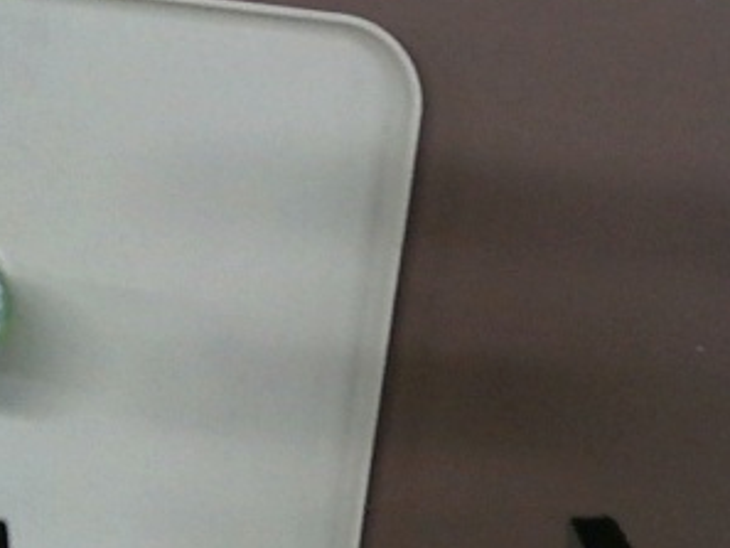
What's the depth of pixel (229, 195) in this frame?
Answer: ~38.0 centimeters
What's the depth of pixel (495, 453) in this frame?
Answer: ~42.1 centimeters
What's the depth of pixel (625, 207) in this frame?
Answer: ~39.1 centimeters
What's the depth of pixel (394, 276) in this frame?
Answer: ~38.9 centimeters
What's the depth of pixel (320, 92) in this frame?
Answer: ~36.9 centimeters
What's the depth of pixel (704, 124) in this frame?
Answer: ~38.2 centimeters
